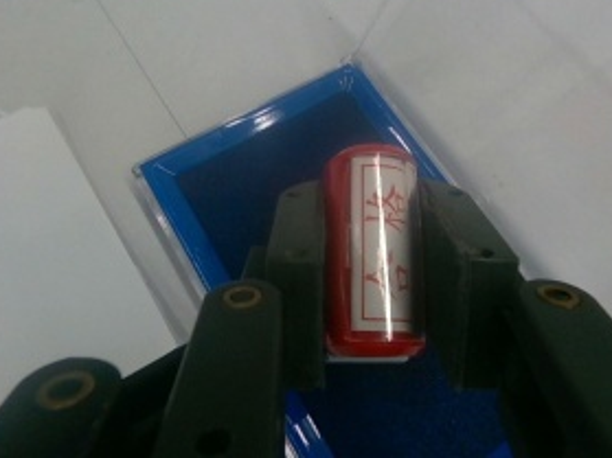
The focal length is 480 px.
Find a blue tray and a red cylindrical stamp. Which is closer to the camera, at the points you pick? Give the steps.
Blue tray: at (389, 410), depth: about 12.9 cm
Red cylindrical stamp: at (369, 178), depth: about 9.3 cm
Depths: 9.3 < 12.9
Closer to the camera: red cylindrical stamp
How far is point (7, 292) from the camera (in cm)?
14.5
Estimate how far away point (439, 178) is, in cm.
15.4
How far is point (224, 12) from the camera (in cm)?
19.7
